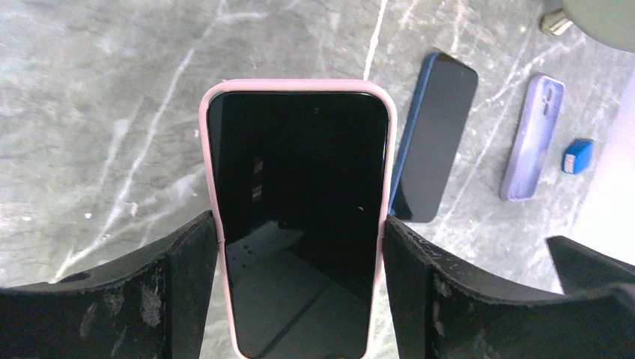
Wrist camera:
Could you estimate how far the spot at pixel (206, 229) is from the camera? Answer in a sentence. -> That's 4.8 inches.
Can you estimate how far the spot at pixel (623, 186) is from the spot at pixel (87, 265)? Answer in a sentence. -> They're about 32.3 inches apart.
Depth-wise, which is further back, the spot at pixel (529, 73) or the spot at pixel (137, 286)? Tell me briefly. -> The spot at pixel (529, 73), I'd say.
